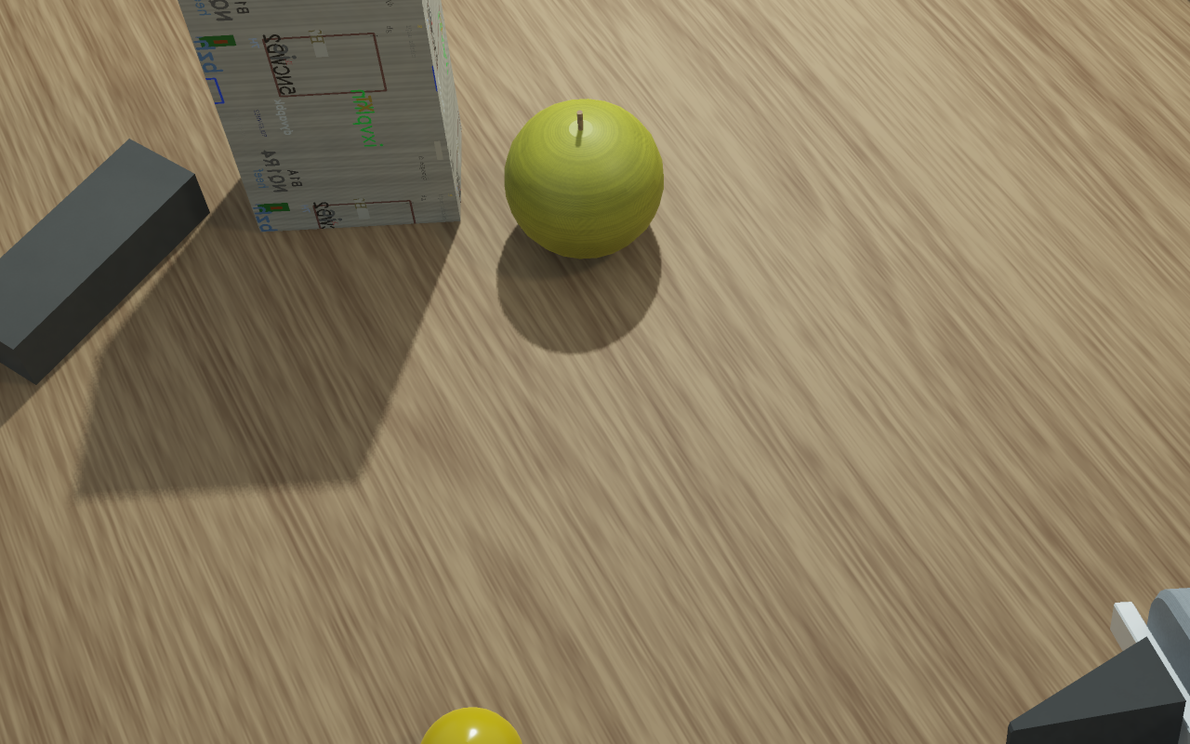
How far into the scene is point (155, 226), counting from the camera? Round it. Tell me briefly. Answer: Looks like 69 centimetres.
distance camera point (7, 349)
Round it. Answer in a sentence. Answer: That's 65 centimetres.
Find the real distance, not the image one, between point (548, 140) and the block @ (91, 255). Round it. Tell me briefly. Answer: Somewhere around 21 centimetres.
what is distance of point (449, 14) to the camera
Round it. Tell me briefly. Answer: Roughly 79 centimetres.
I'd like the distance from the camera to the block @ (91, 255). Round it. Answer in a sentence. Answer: That's 67 centimetres.
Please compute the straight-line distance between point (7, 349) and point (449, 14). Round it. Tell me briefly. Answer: Just about 29 centimetres.
